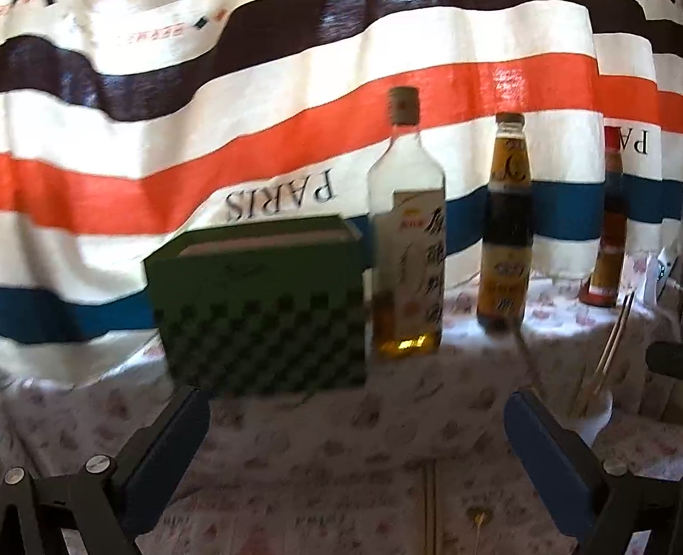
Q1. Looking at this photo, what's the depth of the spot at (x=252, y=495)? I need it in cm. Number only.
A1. 33.0

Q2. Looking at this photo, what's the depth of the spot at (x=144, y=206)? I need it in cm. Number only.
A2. 31.4

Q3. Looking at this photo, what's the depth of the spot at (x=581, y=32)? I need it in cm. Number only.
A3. 23.8

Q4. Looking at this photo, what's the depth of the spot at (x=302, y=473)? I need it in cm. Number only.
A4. 33.9

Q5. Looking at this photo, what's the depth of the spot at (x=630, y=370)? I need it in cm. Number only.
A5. 37.8

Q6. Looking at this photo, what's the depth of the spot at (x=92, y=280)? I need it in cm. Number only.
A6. 28.5

